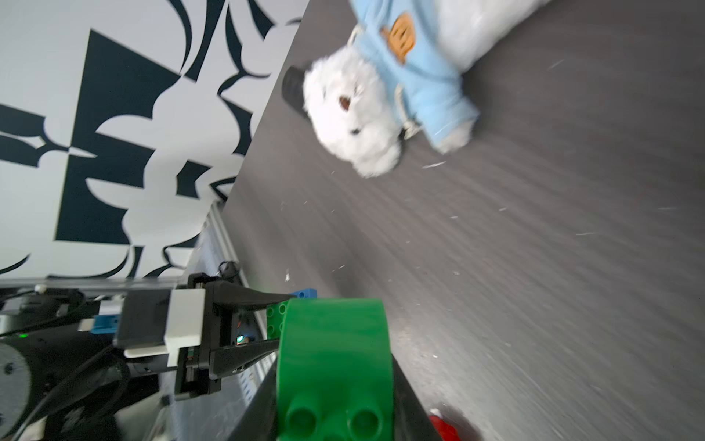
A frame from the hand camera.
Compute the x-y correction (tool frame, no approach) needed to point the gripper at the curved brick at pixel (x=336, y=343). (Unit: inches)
0.1 to the left, then 1.1 up
